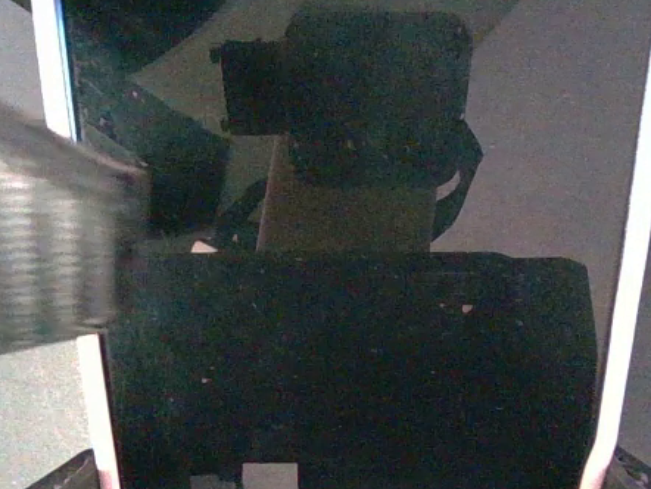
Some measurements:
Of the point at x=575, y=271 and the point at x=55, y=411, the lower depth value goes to the point at x=575, y=271.
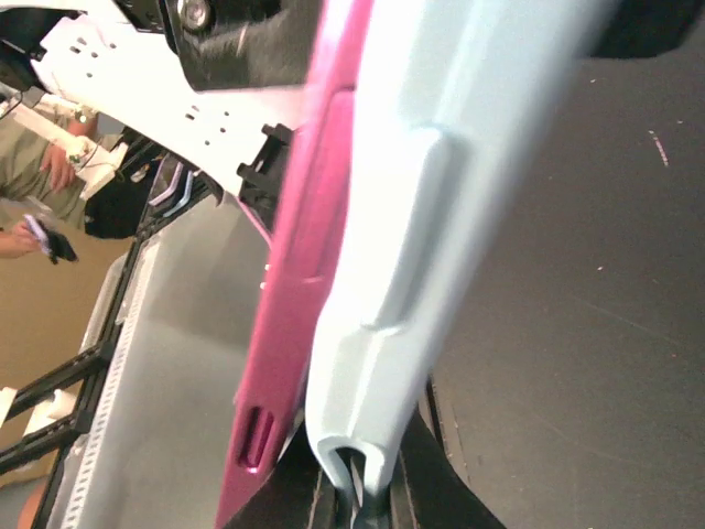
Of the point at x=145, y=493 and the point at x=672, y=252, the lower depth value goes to the point at x=672, y=252.
